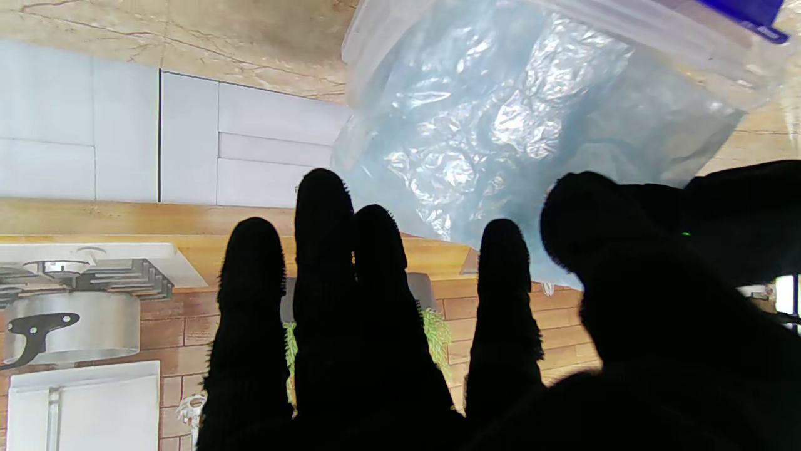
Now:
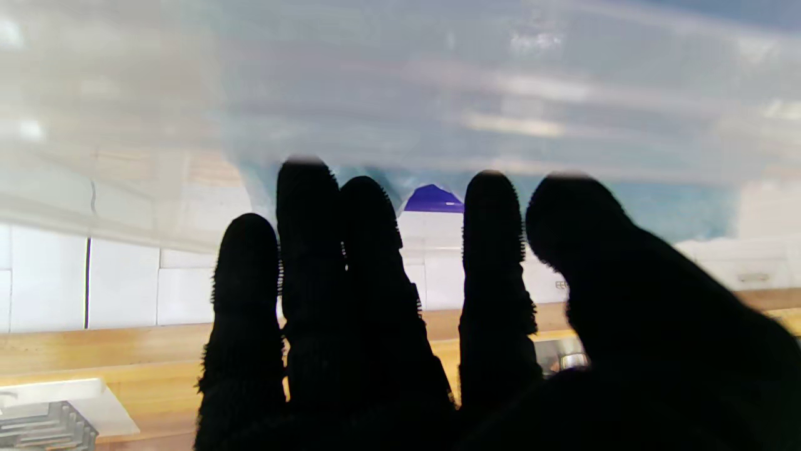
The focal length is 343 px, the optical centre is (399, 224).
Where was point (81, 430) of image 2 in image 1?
[160, 282]
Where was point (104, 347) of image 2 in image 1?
[175, 218]
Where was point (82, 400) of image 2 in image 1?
[158, 259]
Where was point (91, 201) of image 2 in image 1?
[160, 93]
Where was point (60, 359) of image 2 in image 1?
[139, 225]
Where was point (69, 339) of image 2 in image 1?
[145, 210]
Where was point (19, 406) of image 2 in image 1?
[108, 260]
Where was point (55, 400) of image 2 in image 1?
[137, 257]
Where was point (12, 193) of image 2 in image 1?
[92, 78]
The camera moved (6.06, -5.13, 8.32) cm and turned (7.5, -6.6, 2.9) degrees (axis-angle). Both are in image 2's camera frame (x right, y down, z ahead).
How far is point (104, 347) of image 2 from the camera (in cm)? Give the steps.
In image 1: (175, 218)
Lens distortion: small
Corrected for the turn = (175, 218) rotated by (-7.5, 6.6, -2.9) degrees = (227, 272)
Shift in x = 227 − 104 = 123 px
Pixels from centre = 227 − 399 = -172 px
Depth = (focal length × move right − pixels from centre × move ahead) / shift = (343 × 6.06 − (-172) × 8.32) / 123 = (2078.58 − (-1431.04)) / 123 = 3509.62 / 123 = 28.5 cm
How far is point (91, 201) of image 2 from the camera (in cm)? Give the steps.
In image 1: (160, 93)
Lens distortion: small
Corrected for the turn = (160, 93) rotated by (-7.5, 6.6, -2.9) degrees = (217, 159)
Shift in x = 217 − 91 = 126 px
Pixels from centre = 217 − 399 = -182 px
Depth = (focal length × move right − pixels from centre × move ahead) / shift = (343 × 6.06 − (-182) × 8.32) / 126 = (2078.58 − (-1514.24)) / 126 = 3592.82 / 126 = 28.5 cm
